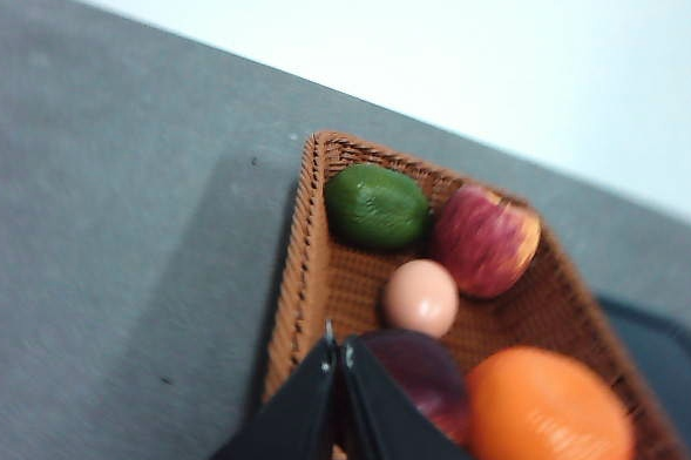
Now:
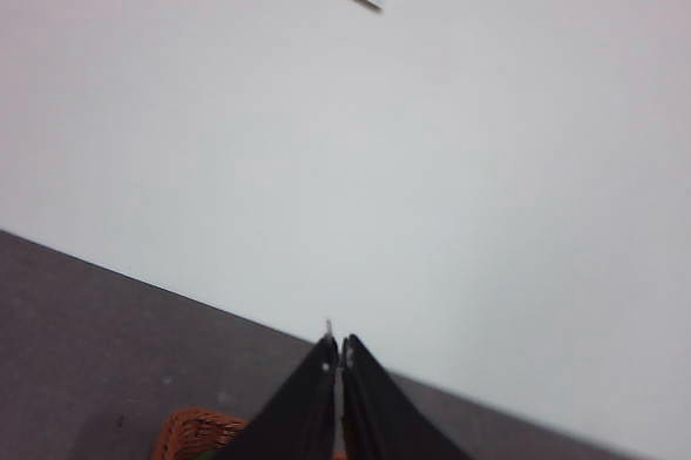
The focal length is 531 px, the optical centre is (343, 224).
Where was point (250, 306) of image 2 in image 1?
[364, 84]
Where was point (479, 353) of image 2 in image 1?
[627, 129]
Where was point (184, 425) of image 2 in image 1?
[326, 147]
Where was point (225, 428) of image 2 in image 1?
[370, 154]
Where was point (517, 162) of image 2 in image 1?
out of view
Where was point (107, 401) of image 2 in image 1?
[237, 145]
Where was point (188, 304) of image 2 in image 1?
[299, 81]
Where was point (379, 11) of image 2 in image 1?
out of view
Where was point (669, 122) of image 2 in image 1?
out of view
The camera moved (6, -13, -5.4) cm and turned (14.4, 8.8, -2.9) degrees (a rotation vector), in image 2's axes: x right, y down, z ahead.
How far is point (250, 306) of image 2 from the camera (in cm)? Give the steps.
Match in image 1: (364, 84)
Lens distortion: small
With the camera's turn undone = (364, 84) rotated by (-14.4, -8.8, 2.9) degrees = (286, 220)
Parallax in y = 220 - 306 = -86 px
Pixels from centre = 220 - 224 = -4 px
Depth = (focal length * move down - pixels from centre * move ahead) / parallax = (531 * (-13) - (-4) * (-5.4)) / (-86) = (-6903 - 21.6) / (-86) = -6924.6 / (-86) = 80.5 cm
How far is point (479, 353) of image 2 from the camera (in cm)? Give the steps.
Match in image 1: (627, 129)
Lens distortion: small
With the camera's turn undone = (627, 129) rotated by (-14.4, -8.8, 2.9) degrees = (528, 277)
Parallax in y = 277 - 353 = -76 px
Pixels from centre = 277 - 224 = 53 px
Depth = (focal length * move down - pixels from centre * move ahead) / parallax = (531 * (-13) - 53 * (-5.4)) / (-76) = (-6903 - (-286.2)) / (-76) = -6616.8 / (-76) = 87.1 cm
